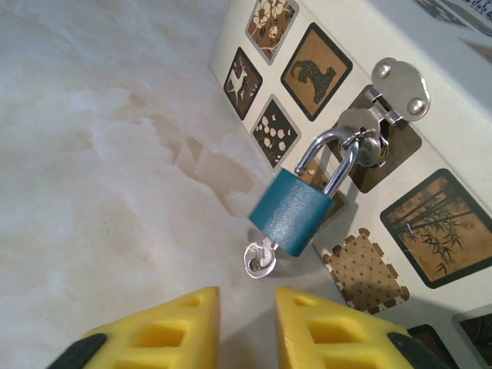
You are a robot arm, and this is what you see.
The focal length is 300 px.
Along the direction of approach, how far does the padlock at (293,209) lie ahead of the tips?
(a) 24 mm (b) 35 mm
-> (a) 24 mm
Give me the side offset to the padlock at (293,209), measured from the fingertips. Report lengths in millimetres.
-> Right by 16 mm.
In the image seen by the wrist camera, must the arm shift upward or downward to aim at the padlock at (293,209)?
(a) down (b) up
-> (b) up
